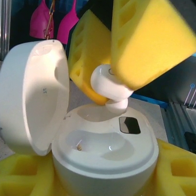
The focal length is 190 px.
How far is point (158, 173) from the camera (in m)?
0.060
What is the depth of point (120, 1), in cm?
9.2
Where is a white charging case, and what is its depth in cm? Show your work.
Pixel: (105, 152)
Endpoints: (2, 66), (142, 188)
Span in pixels = sqrt((142 - 2)**2 + (188 - 66)**2) = 186 px
Real span ~ 5.7 cm
Depth = focal length * real span / span in pixels = 190 * 5.7 / 186 = 5.8 cm
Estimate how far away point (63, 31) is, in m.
0.637
